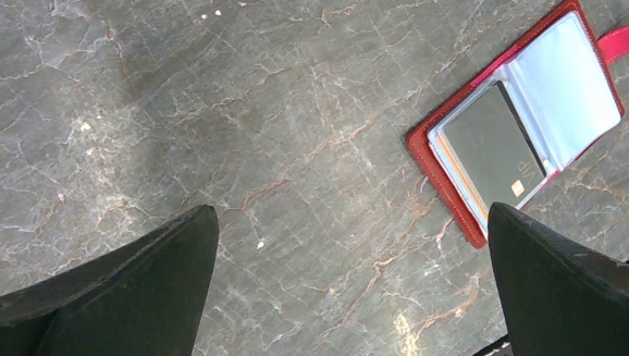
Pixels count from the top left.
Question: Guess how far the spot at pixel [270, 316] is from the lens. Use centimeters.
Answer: 29.9 centimeters

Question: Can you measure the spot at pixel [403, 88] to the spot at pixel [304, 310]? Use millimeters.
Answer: 153 millimeters

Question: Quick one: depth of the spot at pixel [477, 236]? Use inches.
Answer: 12.8 inches

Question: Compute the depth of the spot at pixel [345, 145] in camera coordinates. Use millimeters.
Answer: 284 millimeters

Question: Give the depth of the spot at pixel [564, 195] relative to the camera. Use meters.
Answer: 0.347 meters

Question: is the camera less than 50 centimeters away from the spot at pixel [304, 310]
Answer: yes

